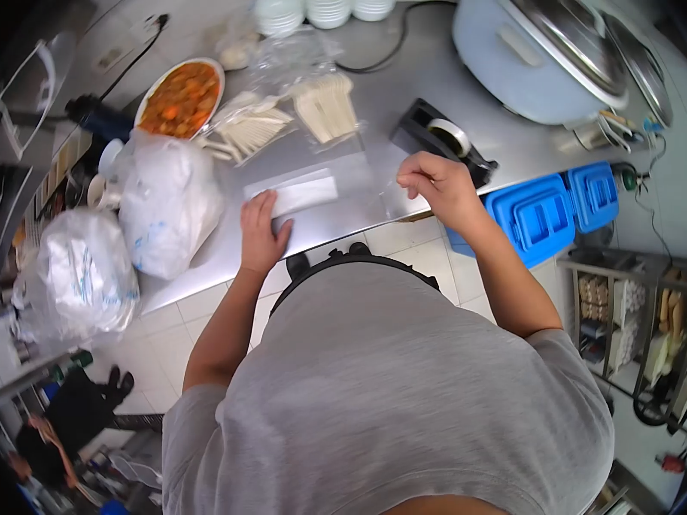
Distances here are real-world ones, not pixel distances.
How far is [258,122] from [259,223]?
0.222m

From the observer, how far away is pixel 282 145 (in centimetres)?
47.8

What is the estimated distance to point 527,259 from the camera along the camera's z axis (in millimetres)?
755

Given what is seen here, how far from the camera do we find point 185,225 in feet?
1.324

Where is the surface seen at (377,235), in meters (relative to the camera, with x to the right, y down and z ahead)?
(0.168, -0.111, 1.294)

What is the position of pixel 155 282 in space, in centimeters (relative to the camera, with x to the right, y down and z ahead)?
(-45.3, 5.6, 51.2)

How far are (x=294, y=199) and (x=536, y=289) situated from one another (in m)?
0.415

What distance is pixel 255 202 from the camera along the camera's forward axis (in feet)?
1.469

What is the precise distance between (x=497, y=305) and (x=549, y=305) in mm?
82

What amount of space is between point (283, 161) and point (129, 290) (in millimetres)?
448

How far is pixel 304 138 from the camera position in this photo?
476mm

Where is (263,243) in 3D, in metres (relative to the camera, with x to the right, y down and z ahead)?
(-0.140, -0.024, 0.445)

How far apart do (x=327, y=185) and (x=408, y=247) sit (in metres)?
0.961

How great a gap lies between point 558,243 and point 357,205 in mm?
806

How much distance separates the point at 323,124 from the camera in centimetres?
47.9

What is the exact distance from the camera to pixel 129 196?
1.310ft

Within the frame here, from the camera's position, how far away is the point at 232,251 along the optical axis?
56.1 cm

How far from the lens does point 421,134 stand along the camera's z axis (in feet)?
1.327
